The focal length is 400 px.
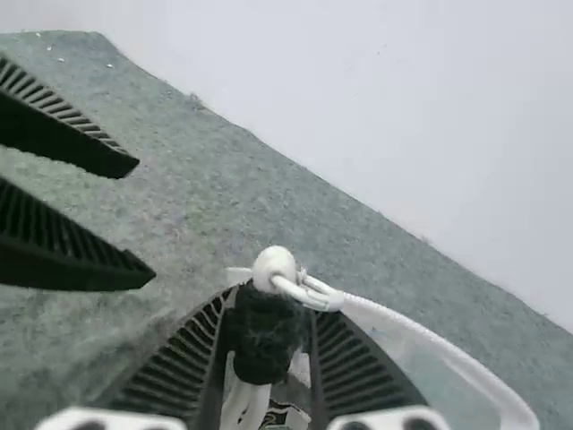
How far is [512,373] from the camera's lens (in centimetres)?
39.3

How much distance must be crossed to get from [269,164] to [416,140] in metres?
0.19

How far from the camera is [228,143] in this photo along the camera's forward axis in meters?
0.55

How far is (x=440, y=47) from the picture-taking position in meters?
0.43

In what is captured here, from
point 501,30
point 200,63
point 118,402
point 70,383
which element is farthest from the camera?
point 200,63

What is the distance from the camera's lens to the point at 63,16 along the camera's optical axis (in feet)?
2.28

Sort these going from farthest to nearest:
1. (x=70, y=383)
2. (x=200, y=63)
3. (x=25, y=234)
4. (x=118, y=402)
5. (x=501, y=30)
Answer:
(x=200, y=63), (x=501, y=30), (x=70, y=383), (x=25, y=234), (x=118, y=402)

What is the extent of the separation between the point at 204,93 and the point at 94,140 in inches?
18.73

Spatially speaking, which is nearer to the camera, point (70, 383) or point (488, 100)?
point (70, 383)

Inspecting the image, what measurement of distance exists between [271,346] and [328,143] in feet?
1.45

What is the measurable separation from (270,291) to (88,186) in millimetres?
349

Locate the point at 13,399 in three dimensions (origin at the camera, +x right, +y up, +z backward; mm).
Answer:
(-170, -112, -243)

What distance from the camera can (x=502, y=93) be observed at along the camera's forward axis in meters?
0.41

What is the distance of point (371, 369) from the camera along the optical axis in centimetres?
9.3

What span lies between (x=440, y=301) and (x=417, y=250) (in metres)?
0.08

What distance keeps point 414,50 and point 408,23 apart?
29 millimetres

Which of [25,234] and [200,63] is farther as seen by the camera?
[200,63]

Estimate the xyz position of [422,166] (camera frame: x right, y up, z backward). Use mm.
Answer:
(152, 59, -483)

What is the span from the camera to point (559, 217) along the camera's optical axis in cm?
42.6

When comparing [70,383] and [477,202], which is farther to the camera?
[477,202]

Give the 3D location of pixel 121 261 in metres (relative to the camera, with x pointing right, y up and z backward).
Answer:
(-0.059, -0.016, -0.139)

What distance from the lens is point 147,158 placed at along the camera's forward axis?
47.1cm

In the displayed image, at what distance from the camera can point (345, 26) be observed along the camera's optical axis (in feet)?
1.57
